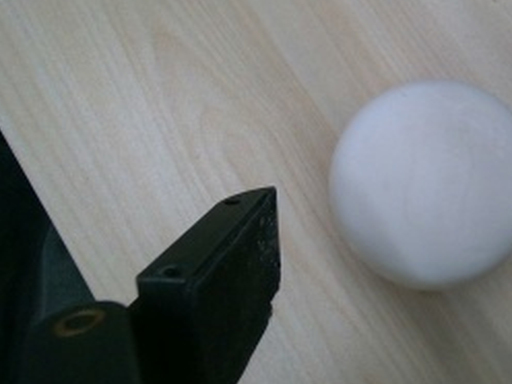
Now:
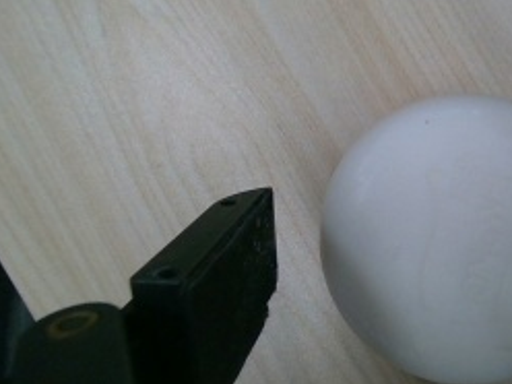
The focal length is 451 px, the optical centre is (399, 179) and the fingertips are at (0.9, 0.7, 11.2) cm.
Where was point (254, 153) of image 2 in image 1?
[272, 144]
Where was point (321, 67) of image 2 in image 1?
[318, 72]
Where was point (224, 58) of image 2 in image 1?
[247, 74]
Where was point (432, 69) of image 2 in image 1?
[404, 74]
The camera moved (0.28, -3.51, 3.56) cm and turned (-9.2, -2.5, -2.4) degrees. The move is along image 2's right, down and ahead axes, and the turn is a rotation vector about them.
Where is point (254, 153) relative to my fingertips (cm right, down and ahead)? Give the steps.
In image 1: (272, 144)
Lens distortion: small
Without the rotation = (272, 144) rotated by (9.2, 2.5, 2.4) degrees = (293, 65)
Shift in y = 65 - 153 = -88 px
Pixels from centre = 65 - 179 = -114 px
Depth = (focal length · move down - pixels from centre · move ahead) / shift = (451 · (-3.51) - (-114) · 3.56) / (-88) = (-1583.01 - (-405.84)) / (-88) = -1177.17 / (-88) = 13.4 cm
Right of the camera = (x - centre x) · depth / focal length = (254 - 399) · 13.4 / 451 = -4.3 cm
Down from the camera = (y - centre y) · depth / focal length = (153 - 179) · 13.4 / 451 = -0.8 cm
From the fingertips = (right, down, depth) - fingertips = (-4.3, -0.8, 13.4) - (0.9, 0.7, 11.2) = (-5.2, -1.5, 2.2) cm
Is that point where the fingertips would close? no
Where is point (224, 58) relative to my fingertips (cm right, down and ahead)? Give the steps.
In image 1: (247, 74)
Lens distortion: small
Without the rotation = (247, 74) rotated by (9.2, 2.5, 2.4) degrees = (267, -10)
Shift in y = -10 - 58 = -68 px
Pixels from centre = -10 - 179 = -189 px
Depth = (focal length · move down - pixels from centre · move ahead) / shift = (451 · (-3.51) - (-189) · 3.56) / (-68) = (-1583.01 - (-672.84)) / (-68) = -910.17 / (-68) = 13.4 cm
Right of the camera = (x - centre x) · depth / focal length = (224 - 399) · 13.4 / 451 = -5.2 cm
Down from the camera = (y - centre y) · depth / focal length = (58 - 179) · 13.4 / 451 = -3.6 cm
From the fingertips = (right, down, depth) - fingertips = (-5.2, -3.6, 13.4) - (0.9, 0.7, 11.2) = (-6.1, -4.3, 2.2) cm
Is that point where the fingertips would close? no
